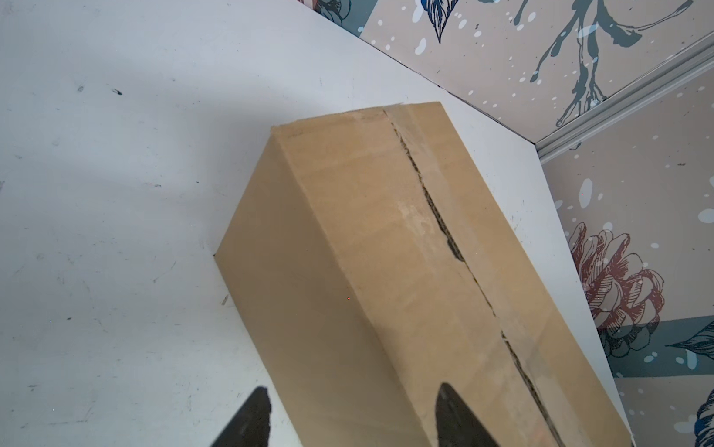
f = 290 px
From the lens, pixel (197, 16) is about 0.330 meters away.
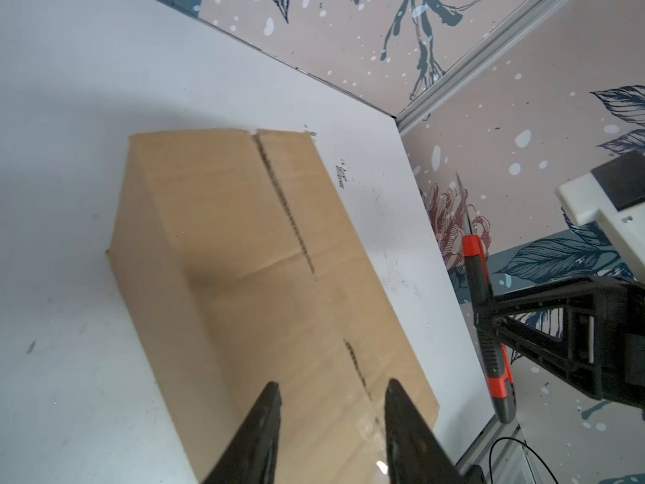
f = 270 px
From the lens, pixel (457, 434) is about 0.466 meters away.
